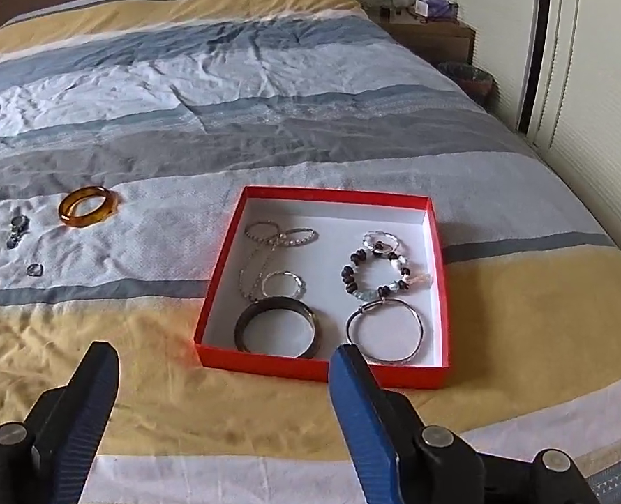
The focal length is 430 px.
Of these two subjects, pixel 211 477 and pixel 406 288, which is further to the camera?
pixel 406 288

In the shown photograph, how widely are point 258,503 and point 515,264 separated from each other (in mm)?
345

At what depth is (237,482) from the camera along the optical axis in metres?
0.268

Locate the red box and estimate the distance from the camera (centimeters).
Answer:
(436, 247), 40.4 centimeters

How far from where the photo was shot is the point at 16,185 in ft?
1.738

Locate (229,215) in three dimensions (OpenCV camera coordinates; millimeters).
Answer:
(-93, -42, 486)

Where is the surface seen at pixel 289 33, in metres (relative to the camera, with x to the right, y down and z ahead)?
(-0.039, -0.618, 1.114)

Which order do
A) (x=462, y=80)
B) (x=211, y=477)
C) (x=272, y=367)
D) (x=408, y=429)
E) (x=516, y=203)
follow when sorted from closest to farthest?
1. (x=408, y=429)
2. (x=211, y=477)
3. (x=272, y=367)
4. (x=516, y=203)
5. (x=462, y=80)

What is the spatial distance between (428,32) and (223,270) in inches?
64.21

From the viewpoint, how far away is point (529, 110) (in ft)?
4.731

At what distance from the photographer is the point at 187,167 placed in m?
0.558

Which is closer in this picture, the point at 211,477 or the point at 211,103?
the point at 211,477

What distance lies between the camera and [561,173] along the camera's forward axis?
130.8cm

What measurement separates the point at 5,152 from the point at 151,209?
1.308ft

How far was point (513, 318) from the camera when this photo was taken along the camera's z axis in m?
0.380

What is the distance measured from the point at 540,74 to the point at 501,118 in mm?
302

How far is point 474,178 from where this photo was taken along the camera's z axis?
1.804 ft

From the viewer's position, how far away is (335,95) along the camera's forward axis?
2.484 feet
